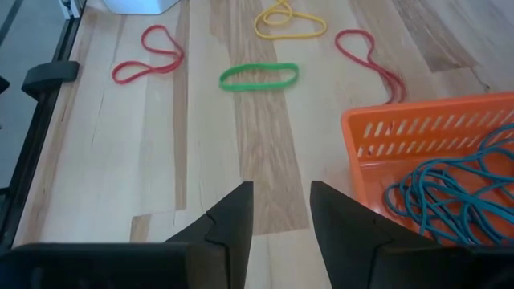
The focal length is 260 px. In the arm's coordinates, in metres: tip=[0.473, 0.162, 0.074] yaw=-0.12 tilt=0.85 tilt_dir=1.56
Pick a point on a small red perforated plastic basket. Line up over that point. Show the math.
Small red perforated plastic basket: at (418, 129)
Where the gripper would land: (288, 228)
Offset right in the picture ≈ 0.087 m
Offset up in the picture ≈ 0.053 m
Picture right, in the arm's axes = (cos(yaw), sin(yaw)) = (cos(-0.12), sin(-0.12)) = (0.993, -0.120)
Picture up, in the arm's axes = (-sin(yaw), cos(yaw)) = (0.120, 0.993)
Move = offset right · picture right + offset up · picture up = 0.087 · (0.993, -0.120) + 0.053 · (0.120, 0.993) = (0.093, 0.042) m
Target = tip + move = (0.473, 0.162) + (0.093, 0.042) = (0.566, 0.204) m
Distance to move = √(0.093² + 0.042²) = 0.102 m
Lined up to begin with (within 0.02 m)? 0.102 ≥ 0.02, so no
